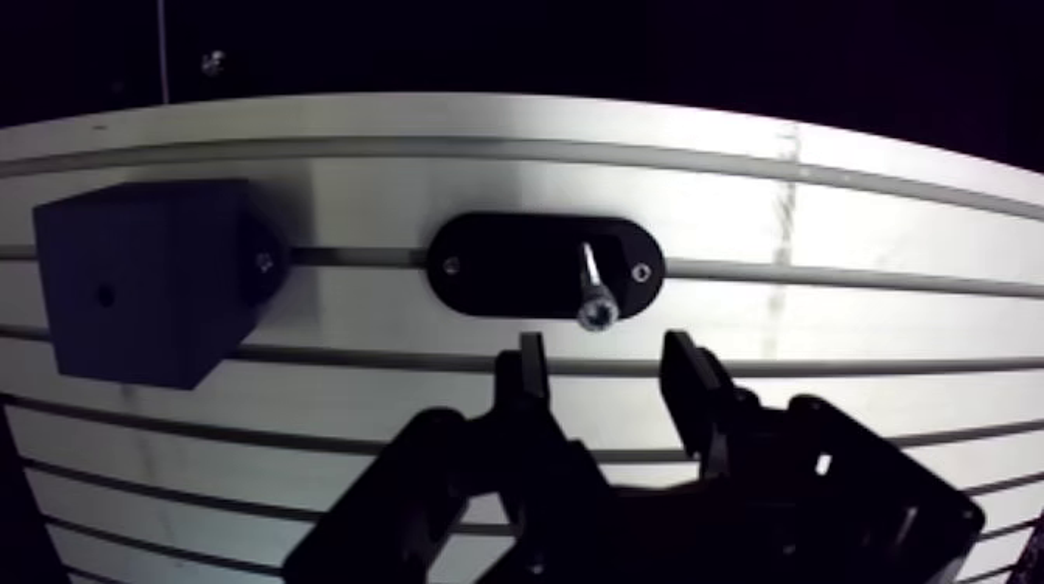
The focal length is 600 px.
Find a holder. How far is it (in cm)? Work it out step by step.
Position in the image: (513, 267)
Endpoints: (425, 258), (664, 280)
Size in the image = sqrt((664 - 425)^2 + (280 - 258)^2) = 240 px
Real size: about 10.5 cm
Depth = focal length * real size / size in the image = 600 * 10.5 / 240 = 26.2 cm
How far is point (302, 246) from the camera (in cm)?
26.4
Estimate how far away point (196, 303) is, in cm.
21.2
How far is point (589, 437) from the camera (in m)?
0.292
